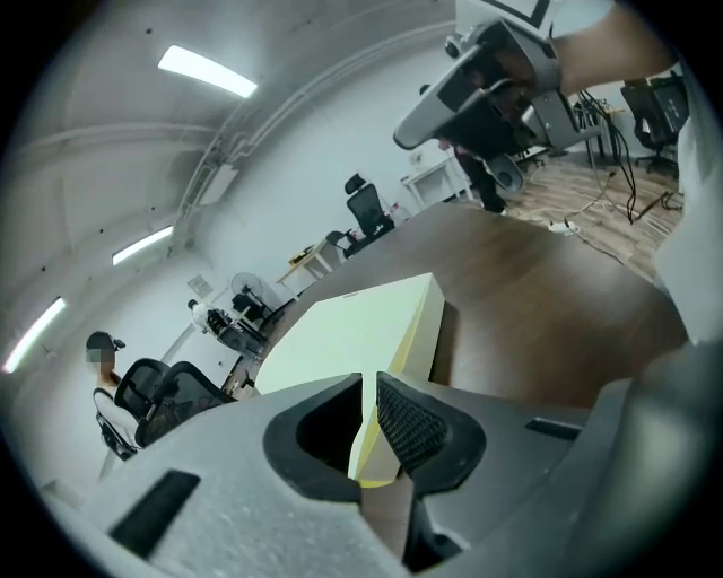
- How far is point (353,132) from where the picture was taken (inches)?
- Approximately 86.5 in.
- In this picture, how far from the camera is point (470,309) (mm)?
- It's 209 mm away.
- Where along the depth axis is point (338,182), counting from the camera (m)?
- It's roughly 2.662 m from the lens.
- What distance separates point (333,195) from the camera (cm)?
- Its depth is about 279.2 cm.
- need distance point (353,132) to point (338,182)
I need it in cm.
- It's about 87.9 cm.
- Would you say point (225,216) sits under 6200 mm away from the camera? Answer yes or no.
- Yes.
